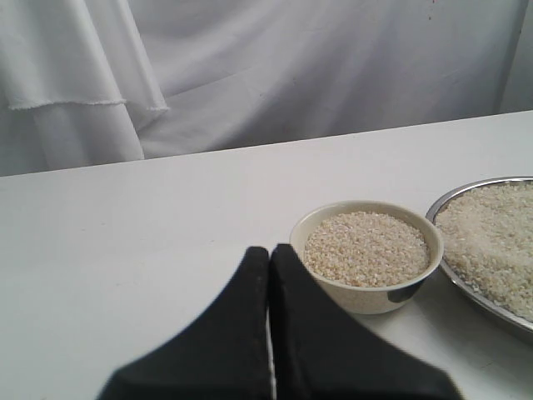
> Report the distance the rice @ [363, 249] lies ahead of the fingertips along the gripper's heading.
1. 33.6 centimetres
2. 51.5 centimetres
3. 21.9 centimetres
3
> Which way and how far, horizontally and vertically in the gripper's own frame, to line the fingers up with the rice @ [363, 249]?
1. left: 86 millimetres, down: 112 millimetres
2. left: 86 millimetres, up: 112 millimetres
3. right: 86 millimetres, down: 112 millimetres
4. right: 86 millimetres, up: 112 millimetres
3
